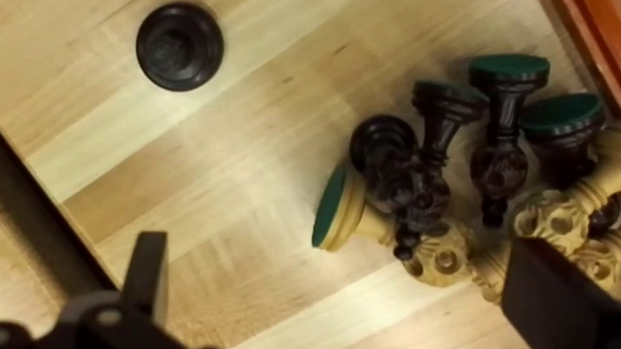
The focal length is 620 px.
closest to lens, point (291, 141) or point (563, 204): point (563, 204)
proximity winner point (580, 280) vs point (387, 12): point (580, 280)
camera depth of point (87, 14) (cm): 25.9
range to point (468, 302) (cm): 28.6
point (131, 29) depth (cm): 26.1
